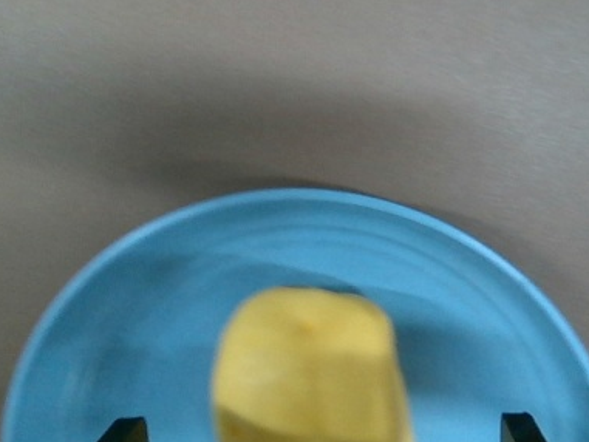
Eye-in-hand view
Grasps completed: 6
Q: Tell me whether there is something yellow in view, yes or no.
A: Yes
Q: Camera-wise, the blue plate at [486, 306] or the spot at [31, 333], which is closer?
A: the blue plate at [486, 306]
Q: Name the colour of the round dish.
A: Blue
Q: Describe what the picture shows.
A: A blurry, rounded yellow object sits on a blue plate on a plain greyish-brown surface, with two dark gripper tips at the bottom edge.
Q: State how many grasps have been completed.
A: 6 grasps
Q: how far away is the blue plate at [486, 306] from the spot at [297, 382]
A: 2.6 in
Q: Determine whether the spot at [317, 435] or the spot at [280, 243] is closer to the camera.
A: the spot at [317, 435]
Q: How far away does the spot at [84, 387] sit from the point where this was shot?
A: 8.3 in
